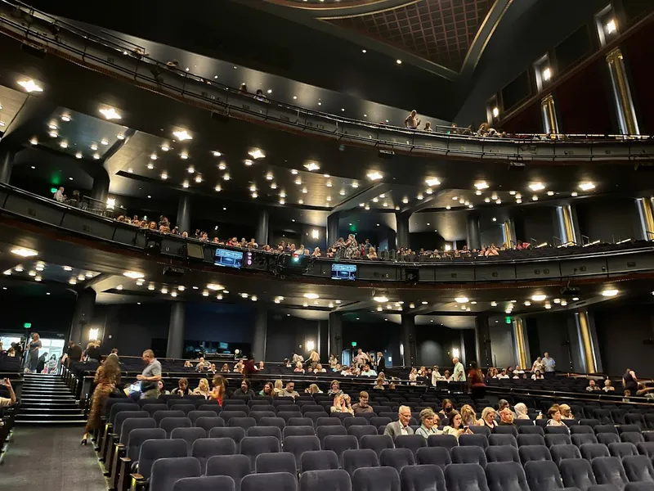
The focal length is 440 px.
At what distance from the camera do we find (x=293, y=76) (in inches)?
876

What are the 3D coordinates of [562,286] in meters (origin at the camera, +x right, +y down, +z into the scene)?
(9.36, 1.61, 17.47)

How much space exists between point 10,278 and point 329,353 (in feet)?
52.2

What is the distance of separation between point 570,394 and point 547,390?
909 millimetres

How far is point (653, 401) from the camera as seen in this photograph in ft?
35.0

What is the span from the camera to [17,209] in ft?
40.8

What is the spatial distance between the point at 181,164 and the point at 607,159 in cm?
1751

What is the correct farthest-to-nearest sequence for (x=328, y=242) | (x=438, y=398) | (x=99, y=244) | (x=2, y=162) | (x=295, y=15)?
(x=328, y=242)
(x=295, y=15)
(x=2, y=162)
(x=99, y=244)
(x=438, y=398)

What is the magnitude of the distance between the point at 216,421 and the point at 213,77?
19091 mm

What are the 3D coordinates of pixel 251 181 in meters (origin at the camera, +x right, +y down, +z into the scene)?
(-3.74, -3.17, 21.69)

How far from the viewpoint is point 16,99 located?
1435 centimetres

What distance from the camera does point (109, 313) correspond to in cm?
2447

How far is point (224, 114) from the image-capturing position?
1325 cm

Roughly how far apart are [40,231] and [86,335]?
9.05m

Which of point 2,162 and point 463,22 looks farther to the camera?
point 463,22

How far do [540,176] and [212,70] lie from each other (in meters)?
15.6

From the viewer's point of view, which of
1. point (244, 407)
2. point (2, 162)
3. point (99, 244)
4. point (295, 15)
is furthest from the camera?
point (295, 15)

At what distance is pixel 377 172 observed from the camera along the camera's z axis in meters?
17.0

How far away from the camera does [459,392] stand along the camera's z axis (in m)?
14.3

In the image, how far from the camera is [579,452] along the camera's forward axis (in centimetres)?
551

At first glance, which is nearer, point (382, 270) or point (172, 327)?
point (382, 270)

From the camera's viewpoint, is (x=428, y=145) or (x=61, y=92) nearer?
(x=61, y=92)

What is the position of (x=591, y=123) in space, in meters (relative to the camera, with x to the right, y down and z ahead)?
(14.58, -6.69, 24.19)
